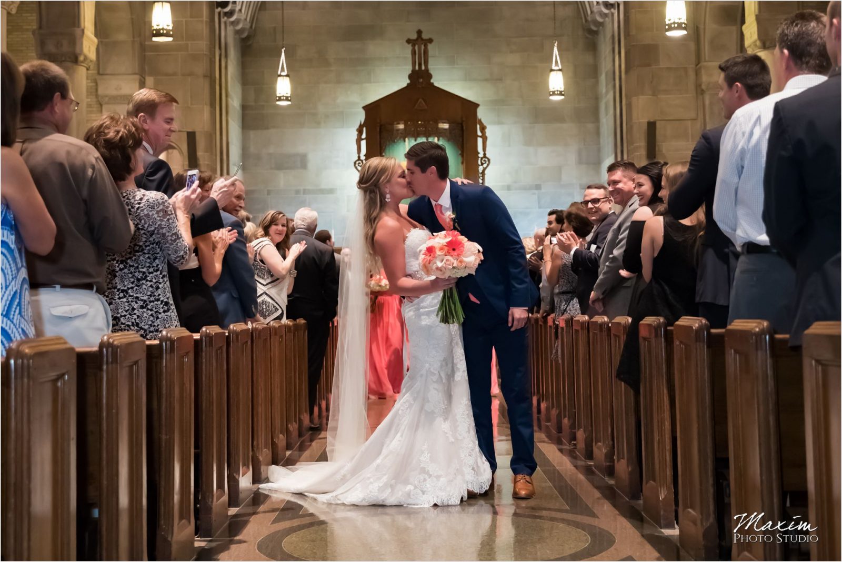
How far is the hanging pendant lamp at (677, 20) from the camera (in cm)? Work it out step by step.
Edges: (676, 0), (676, 36)
Real span ≈ 37.9 cm
Apparent span = 36 − 0 = 36 px
Focal length ≈ 890 px
Depth = focal length × real span ÷ apparent span = 890 × 37.9 ÷ 36 = 937.0 cm
